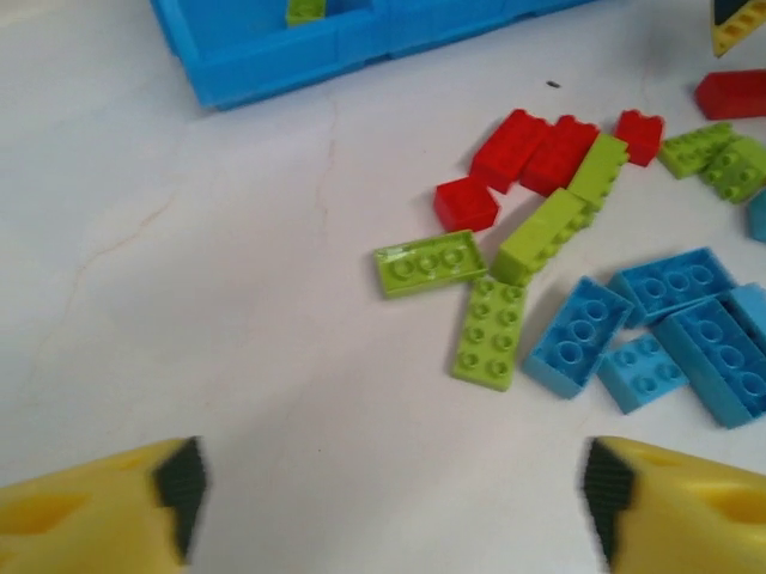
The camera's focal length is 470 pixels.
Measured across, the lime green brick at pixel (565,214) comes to 1.0 inches.
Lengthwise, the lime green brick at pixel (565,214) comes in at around 2.7 inches.
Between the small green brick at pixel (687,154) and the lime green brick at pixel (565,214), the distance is 5.3 inches.
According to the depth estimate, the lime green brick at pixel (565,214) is 11.1 inches from the camera.
